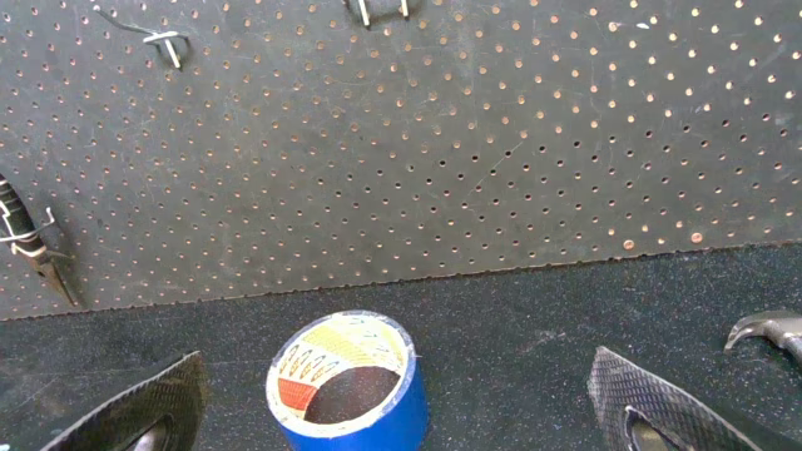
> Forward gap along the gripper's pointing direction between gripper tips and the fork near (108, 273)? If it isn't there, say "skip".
skip
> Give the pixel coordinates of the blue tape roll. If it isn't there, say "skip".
(348, 381)
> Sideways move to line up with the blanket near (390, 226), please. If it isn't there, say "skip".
skip
